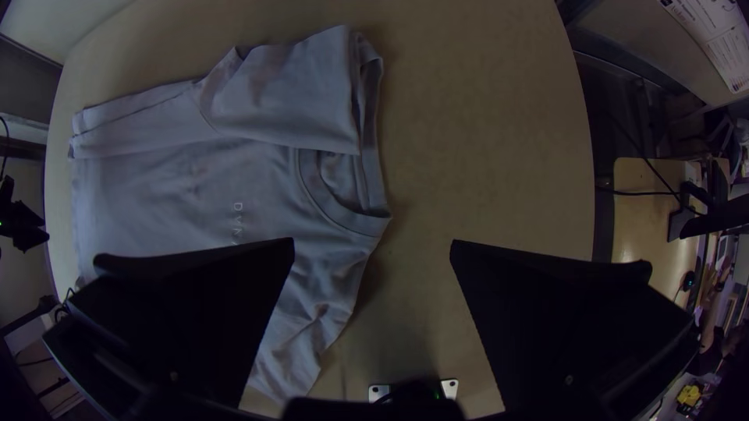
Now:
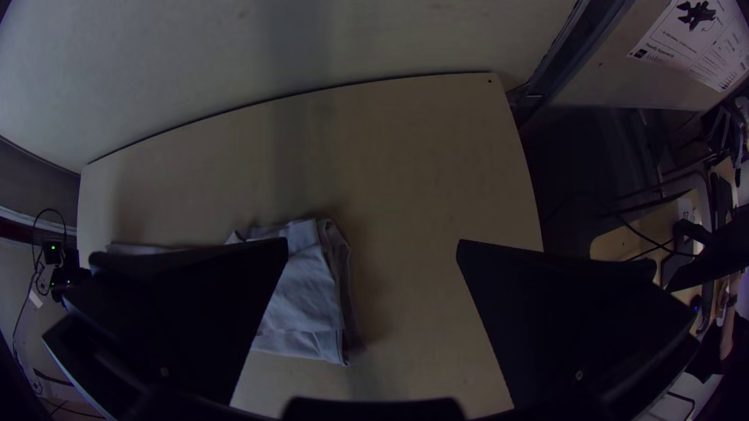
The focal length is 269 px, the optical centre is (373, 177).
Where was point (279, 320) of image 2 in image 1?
[273, 161]
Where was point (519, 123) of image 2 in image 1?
hidden
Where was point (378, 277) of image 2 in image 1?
[416, 107]
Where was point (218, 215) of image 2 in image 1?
[218, 42]
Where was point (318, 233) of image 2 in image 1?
[348, 43]
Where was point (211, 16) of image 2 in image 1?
out of view
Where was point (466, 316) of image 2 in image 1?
[515, 178]
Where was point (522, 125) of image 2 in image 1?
hidden
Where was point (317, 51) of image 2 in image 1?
out of view
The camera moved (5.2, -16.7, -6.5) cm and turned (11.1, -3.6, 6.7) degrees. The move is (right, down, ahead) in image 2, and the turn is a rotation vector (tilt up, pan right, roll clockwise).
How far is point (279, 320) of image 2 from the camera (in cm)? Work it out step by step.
Match in image 1: (273, 161)
Lens distortion: too large to triangulate
Depth ≈ 34.4 cm
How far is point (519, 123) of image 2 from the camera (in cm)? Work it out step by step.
Match in image 1: hidden, so can't triangulate
Depth ≈ 65.9 cm
